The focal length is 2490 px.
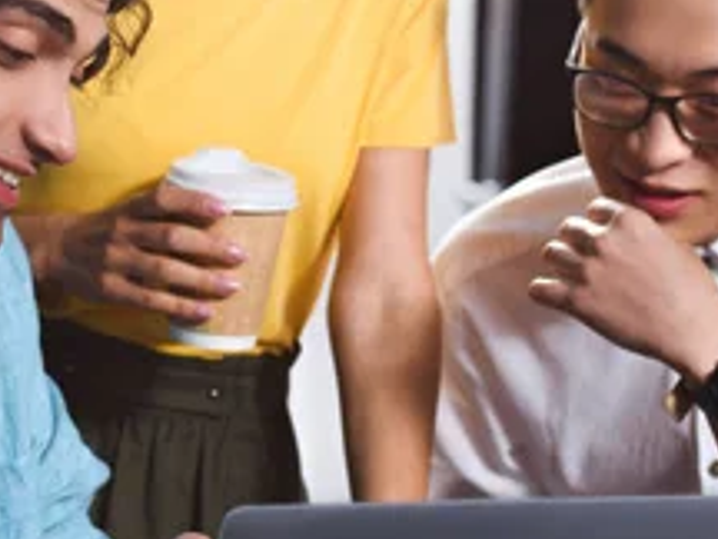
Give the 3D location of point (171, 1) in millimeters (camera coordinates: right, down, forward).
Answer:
(-171, -244, 2261)

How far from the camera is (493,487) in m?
2.22

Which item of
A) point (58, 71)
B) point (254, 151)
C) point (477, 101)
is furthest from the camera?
point (477, 101)

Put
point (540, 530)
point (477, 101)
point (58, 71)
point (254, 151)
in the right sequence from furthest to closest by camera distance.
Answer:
point (477, 101) > point (254, 151) > point (58, 71) > point (540, 530)

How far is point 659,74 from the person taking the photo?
2.10m

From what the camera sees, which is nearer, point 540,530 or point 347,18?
point 540,530

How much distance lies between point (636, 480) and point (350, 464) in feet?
1.08

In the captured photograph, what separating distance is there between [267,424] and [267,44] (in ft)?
1.14

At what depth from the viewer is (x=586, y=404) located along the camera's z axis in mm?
2181

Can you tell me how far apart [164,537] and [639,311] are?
52 cm

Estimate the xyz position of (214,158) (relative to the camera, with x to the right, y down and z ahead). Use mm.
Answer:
(-117, -90, 2021)

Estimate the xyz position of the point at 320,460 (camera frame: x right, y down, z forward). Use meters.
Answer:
(-0.04, 0.19, 2.46)

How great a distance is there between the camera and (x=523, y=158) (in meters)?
2.94

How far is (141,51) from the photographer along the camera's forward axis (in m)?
2.24

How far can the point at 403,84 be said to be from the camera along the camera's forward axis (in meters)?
2.36

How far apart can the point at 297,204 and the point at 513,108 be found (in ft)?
2.42

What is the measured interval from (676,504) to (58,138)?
19.2 inches

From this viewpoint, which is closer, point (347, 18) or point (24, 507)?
point (24, 507)

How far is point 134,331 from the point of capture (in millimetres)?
2187

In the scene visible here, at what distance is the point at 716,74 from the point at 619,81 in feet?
0.26

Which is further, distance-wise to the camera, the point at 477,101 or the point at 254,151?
the point at 477,101

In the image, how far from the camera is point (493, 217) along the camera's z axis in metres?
2.30

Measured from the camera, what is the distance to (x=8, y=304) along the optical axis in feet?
5.67
